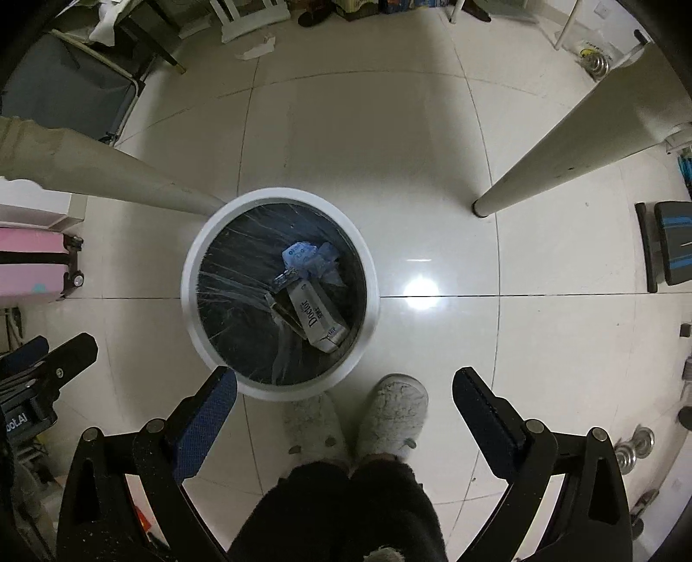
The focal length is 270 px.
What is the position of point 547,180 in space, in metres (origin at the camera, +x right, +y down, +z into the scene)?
(0.266, -0.149, 0.251)

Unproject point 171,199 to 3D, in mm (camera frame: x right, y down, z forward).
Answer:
(-285, -156, 354)

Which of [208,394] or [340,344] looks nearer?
[208,394]

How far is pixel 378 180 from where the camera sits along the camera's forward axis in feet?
1.732

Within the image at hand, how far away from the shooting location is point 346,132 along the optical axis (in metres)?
0.533

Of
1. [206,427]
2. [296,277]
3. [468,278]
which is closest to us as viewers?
[206,427]

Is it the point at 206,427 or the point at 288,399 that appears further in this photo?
the point at 288,399

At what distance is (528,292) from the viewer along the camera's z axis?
0.496 metres

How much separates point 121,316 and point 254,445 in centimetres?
56.8

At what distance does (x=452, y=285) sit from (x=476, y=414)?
470 mm

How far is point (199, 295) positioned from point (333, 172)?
385 millimetres

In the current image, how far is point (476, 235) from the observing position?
0.508 meters

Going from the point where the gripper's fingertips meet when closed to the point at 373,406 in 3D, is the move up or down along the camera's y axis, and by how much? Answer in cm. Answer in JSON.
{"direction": "down", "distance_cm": 19.3}

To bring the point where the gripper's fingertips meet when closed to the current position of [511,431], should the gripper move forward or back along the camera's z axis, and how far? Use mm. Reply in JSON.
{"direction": "back", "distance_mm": 66}

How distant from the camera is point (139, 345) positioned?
0.613m

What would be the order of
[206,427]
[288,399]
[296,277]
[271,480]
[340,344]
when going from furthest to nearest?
[271,480]
[296,277]
[340,344]
[288,399]
[206,427]

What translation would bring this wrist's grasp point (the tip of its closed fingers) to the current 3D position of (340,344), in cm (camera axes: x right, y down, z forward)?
(-0.6, 3.0, 22.2)

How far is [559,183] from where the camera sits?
9.52 inches

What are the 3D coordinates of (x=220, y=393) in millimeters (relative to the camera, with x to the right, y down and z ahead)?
(-49, 39, 93)

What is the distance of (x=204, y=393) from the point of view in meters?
0.085

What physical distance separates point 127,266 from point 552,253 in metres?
1.159

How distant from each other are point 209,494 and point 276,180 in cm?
97.5

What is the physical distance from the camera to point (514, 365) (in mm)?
505

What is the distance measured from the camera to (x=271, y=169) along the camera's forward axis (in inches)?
21.88

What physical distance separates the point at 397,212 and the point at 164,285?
23.81 inches

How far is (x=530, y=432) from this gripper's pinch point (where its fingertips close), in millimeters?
90
